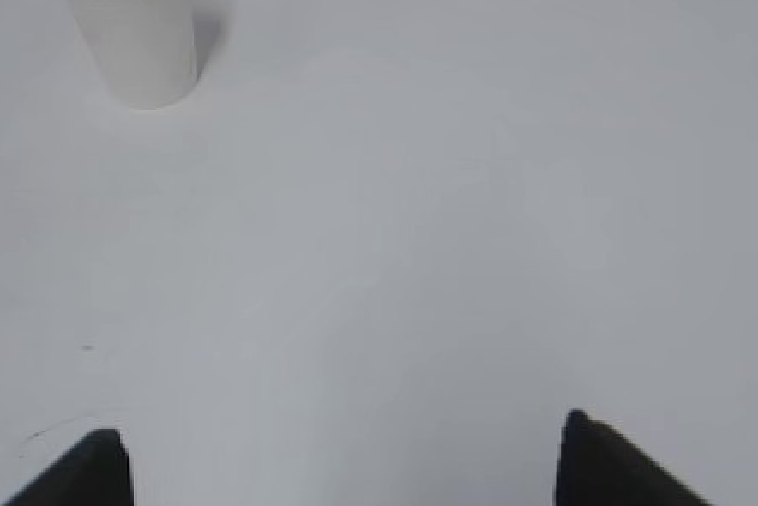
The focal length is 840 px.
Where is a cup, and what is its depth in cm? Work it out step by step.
Position in the image: (127, 9)
Edge pixels: (75, 19), (193, 5)
Apparent size = sqrt((193 - 75)^2 + (19 - 5)^2) = 119 px
Physical size ≈ 6.1 cm
Depth = focal length * physical size / apparent size = 840 * 6.1 / 119 = 43.1 cm
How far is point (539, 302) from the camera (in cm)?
39.5
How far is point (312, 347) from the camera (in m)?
0.384
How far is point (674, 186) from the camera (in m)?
0.436
